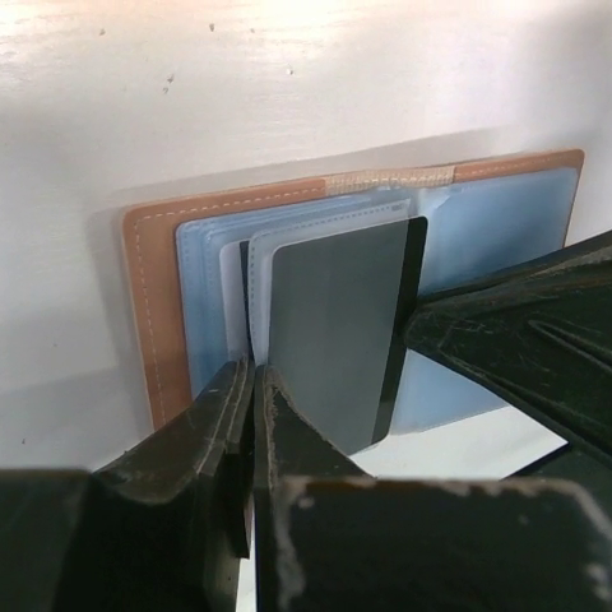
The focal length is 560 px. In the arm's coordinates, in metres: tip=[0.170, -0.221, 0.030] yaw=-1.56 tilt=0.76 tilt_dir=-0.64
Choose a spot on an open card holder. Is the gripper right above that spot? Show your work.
Open card holder: pixel (160, 293)
Spot straight below the gripper: (219, 345)
Error right in the picture ~ -0.019 m
Error up in the picture ~ 0.019 m
Picture right, in the arm's axes = (cos(yaw), sin(yaw)) = (cos(-1.56), sin(-1.56)) = (0.011, -1.000)
Picture up, in the arm's axes = (-sin(yaw), cos(yaw)) = (1.000, 0.011)
Move = error right * picture right + error up * picture up = -0.019 * (0.011, -1.000) + 0.019 * (1.000, 0.011) = (0.019, 0.019) m
New position = tip + move = (0.170, -0.221) + (0.019, 0.019) = (0.189, -0.202) m
Distance to move = sqrt(0.019**2 + 0.019**2) = 0.027 m
Lined up (within 0.02 m)? 0.027 >= 0.02, so no
